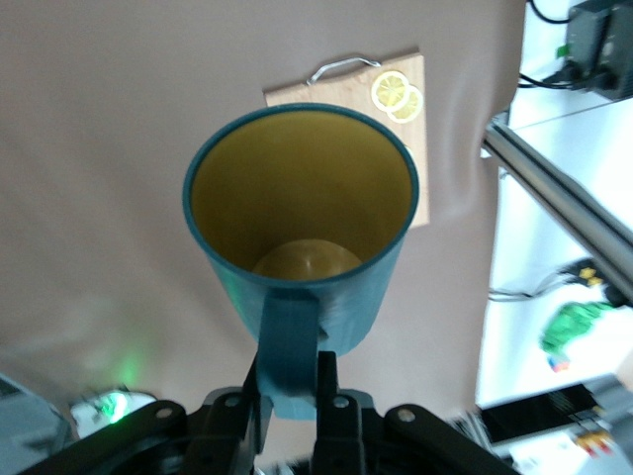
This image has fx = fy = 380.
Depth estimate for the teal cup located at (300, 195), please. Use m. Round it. 0.19 m
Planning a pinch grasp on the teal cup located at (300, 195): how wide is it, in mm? 71 mm
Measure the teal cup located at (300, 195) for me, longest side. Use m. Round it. 0.11 m
